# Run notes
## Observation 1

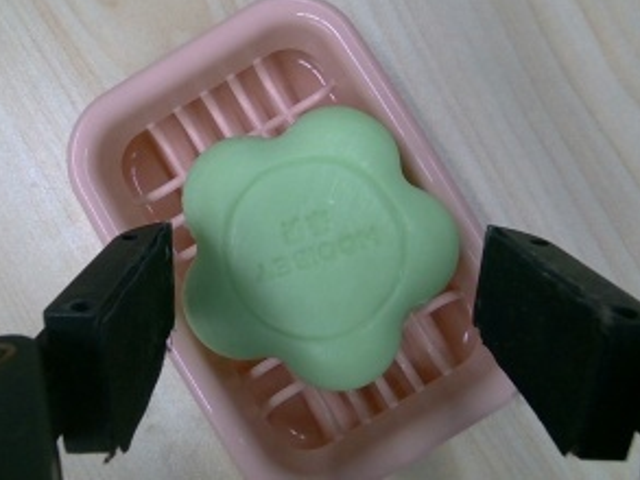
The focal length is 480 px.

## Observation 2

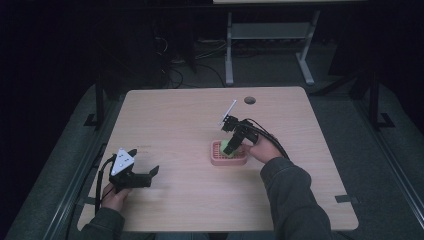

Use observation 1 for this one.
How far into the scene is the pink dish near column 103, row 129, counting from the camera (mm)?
Approximately 123 mm.
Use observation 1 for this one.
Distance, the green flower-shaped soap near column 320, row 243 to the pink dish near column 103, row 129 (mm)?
I'd say 65 mm.
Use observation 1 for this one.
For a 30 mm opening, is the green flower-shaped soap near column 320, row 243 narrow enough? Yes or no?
No.
